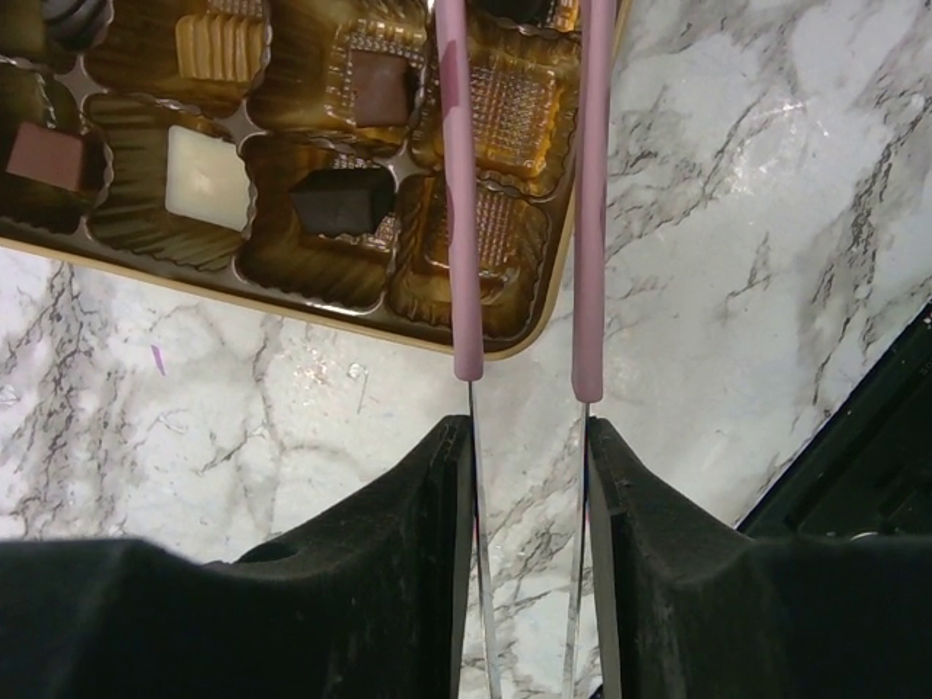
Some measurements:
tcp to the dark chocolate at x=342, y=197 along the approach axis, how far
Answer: Around 79 mm to go.
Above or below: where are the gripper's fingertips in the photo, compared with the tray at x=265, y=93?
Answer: The gripper's fingertips appear below the tray at x=265, y=93 in the photo.
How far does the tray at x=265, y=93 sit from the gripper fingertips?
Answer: Approximately 120 mm.
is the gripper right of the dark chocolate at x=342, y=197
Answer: yes
